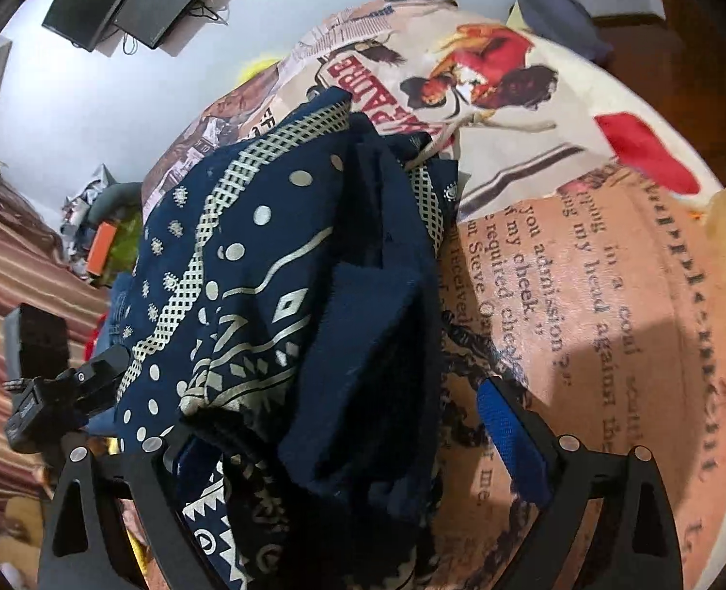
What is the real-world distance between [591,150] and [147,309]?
1.004ft

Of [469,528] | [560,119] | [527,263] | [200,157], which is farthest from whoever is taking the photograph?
[200,157]

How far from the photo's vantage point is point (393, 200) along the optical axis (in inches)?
4.92

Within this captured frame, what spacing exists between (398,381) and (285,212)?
0.074m

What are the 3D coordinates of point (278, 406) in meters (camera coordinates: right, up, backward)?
(-0.030, -0.039, -0.097)

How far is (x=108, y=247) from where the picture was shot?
111.3 cm

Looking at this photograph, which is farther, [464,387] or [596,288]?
[464,387]

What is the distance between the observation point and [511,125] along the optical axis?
0.626 feet

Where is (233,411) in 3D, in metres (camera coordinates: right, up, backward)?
(-0.043, -0.038, -0.087)

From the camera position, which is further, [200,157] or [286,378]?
[200,157]

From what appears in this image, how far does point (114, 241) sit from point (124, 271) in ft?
0.604

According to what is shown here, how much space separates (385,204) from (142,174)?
181.1 cm

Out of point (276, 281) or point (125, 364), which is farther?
point (125, 364)

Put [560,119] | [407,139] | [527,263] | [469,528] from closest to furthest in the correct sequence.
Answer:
1. [469,528]
2. [527,263]
3. [407,139]
4. [560,119]

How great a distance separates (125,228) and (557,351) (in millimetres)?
1805

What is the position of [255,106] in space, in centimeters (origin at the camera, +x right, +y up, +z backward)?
(-19.4, 34.4, -44.2)

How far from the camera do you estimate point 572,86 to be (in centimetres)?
16.5

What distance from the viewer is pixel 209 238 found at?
12.0 cm

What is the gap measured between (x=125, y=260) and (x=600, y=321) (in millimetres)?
1760

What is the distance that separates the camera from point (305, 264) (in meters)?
0.105

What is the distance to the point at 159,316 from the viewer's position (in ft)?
0.445

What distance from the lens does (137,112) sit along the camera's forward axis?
928mm

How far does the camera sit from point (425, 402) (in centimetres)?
9.7
